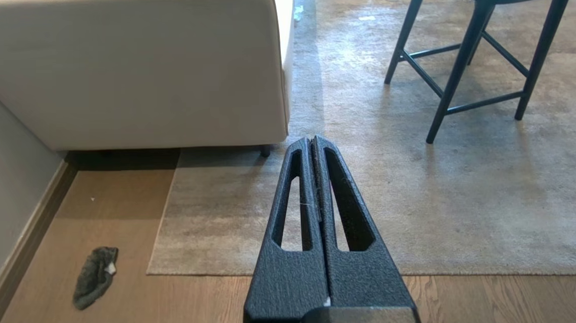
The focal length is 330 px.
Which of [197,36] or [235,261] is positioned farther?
[235,261]

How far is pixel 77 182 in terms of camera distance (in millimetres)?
1233

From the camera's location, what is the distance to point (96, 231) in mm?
1097

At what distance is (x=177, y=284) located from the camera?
97.1cm

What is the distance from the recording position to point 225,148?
4.172ft

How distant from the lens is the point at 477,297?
0.897 m

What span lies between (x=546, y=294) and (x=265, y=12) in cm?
105.0

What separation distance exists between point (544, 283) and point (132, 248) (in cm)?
123.4

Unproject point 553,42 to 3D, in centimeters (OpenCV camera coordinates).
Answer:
(125.3, -56.2, 154.3)

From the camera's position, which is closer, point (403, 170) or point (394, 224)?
point (394, 224)

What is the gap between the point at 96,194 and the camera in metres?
1.191

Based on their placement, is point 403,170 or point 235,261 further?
point 403,170

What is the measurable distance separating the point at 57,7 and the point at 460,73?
1109mm

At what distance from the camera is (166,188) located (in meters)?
1.183

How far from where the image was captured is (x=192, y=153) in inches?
49.97

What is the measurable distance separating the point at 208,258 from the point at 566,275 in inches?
40.87

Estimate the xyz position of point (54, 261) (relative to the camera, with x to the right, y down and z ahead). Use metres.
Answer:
(-0.757, 0.325, 1.043)

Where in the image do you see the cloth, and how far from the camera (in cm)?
(94, 277), 98.2 cm
